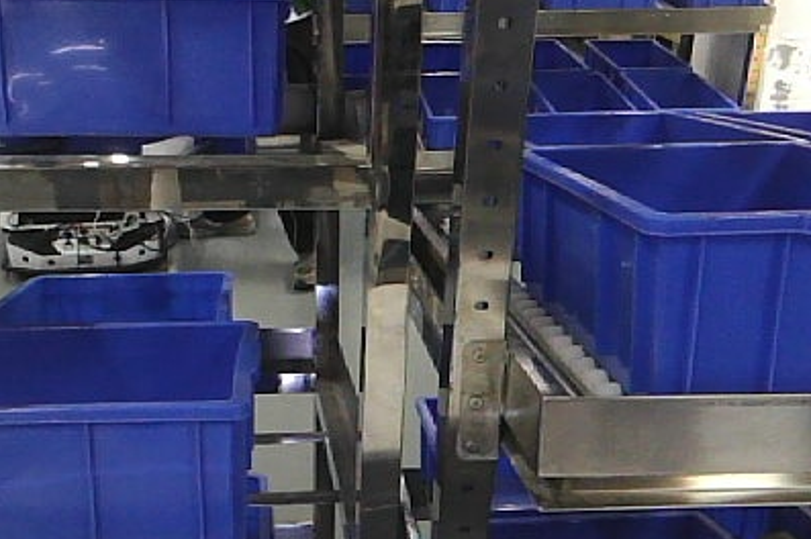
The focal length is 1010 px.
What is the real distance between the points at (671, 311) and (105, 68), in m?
0.72
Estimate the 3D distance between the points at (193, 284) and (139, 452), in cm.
75.2
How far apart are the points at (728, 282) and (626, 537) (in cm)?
74.0
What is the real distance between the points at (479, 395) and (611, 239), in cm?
18.5
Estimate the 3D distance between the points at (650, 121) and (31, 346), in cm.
107.9
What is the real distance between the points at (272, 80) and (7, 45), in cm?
31.3
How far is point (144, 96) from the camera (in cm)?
119.3
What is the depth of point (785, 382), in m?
0.83
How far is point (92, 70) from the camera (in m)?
1.19
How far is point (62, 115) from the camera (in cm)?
118.4
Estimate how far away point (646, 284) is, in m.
0.82
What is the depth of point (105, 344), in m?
1.23
